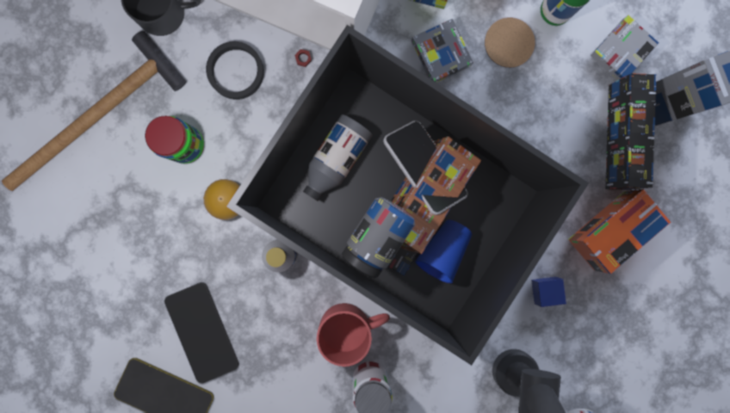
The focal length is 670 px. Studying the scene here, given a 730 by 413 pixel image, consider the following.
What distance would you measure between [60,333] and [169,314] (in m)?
0.186

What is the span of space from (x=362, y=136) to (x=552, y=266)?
39.3 centimetres

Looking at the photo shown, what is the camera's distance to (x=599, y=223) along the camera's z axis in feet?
3.565

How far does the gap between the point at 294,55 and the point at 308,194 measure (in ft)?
0.783

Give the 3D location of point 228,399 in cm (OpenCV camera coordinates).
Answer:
(-23.0, 32.5, 112.6)

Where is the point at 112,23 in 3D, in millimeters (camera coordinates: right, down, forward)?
(-428, -310, 1134)

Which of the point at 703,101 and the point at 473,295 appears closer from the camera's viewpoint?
the point at 703,101

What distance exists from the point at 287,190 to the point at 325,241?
0.355 feet

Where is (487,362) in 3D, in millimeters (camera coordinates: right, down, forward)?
(209, 266, 1137)

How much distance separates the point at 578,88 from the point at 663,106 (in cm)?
13.9

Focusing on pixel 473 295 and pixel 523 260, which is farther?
pixel 473 295

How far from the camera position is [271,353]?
112.9cm

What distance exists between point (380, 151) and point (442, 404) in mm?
443

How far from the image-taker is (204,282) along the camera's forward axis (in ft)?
3.697

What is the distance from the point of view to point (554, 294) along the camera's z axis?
109.9 cm

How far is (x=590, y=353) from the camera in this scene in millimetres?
1141

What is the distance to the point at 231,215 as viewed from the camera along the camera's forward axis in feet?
3.561

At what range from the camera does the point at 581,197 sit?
114.6cm

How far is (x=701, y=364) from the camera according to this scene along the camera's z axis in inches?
45.07

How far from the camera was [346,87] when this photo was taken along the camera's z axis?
1138 mm

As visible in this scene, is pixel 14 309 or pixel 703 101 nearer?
pixel 703 101
